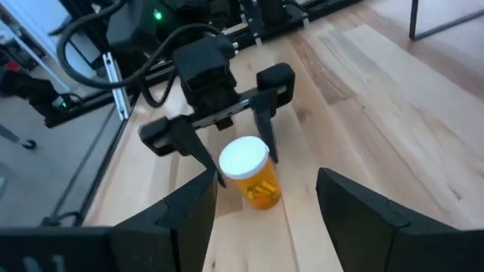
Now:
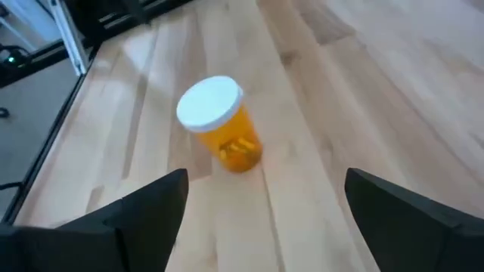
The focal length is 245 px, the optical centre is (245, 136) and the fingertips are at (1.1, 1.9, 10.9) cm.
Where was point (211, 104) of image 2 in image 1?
[245, 158]
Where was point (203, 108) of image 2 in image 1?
[240, 161]
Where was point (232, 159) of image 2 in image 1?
[258, 198]
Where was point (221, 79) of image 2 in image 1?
[251, 139]
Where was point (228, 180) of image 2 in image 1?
[255, 215]
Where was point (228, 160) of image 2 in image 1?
[255, 199]
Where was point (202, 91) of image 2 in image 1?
[237, 148]
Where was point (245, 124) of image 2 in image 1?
[269, 171]
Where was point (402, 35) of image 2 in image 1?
[393, 100]
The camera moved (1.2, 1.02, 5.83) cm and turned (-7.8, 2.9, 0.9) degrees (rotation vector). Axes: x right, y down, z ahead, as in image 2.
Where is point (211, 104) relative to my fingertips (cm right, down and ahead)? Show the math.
Match in image 1: (245, 158)
Lens distortion: small
With the camera's turn undone = (245, 158) rotated by (7.8, -2.9, -0.9) degrees = (233, 125)
Disparity in x = 233 - 211 = 22 px
Pixels from centre = 233 - 245 = -12 px
Depth = (focal length × move right - pixels from centre × move ahead) / disparity = (245 × 1.2 - (-12) × 5.83) / 22 = (294 - (-69.96)) / 22 = 363.96 / 22 = 16.5 cm
Right of the camera = (x - centre x) × depth / focal length = (211 - 245) × 16.5 / 245 = -2.3 cm
Down from the camera = (y - centre y) × depth / focal length = (104 - 136) × 16.5 / 245 = -2.2 cm
Offset = (right, down, depth) - fingertips = (-2.3, -2.2, 16.5) - (1.1, 1.9, 10.9) = (-3.4, -4.1, 5.6) cm
Between the fingers? no
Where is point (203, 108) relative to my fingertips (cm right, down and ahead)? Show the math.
Match in image 1: (240, 161)
Lens distortion: small
With the camera's turn undone = (240, 161) rotated by (7.8, -2.9, -0.9) degrees = (228, 128)
Disparity in x = 228 - 203 = 25 px
Pixels from centre = 228 - 245 = -17 px
Depth = (focal length × move right - pixels from centre × move ahead) / disparity = (245 × 1.2 - (-17) × 5.83) / 25 = (294 - (-99.11)) / 25 = 393.11 / 25 = 15.7 cm
Right of the camera = (x - centre x) × depth / focal length = (203 - 245) × 15.7 / 245 = -2.7 cm
Down from the camera = (y - centre y) × depth / focal length = (108 - 136) × 15.7 / 245 = -1.8 cm
Offset = (right, down, depth) - fingertips = (-2.7, -1.8, 15.7) - (1.1, 1.9, 10.9) = (-3.8, -3.7, 4.8) cm
Between the fingers? no
